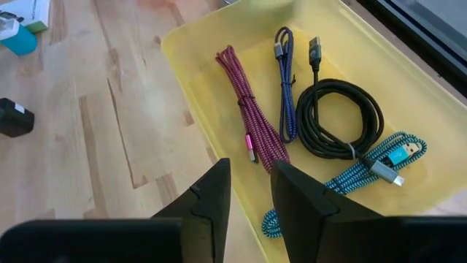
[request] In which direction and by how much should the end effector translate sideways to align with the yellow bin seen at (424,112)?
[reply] 186 mm to the right
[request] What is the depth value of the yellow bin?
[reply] 240 mm
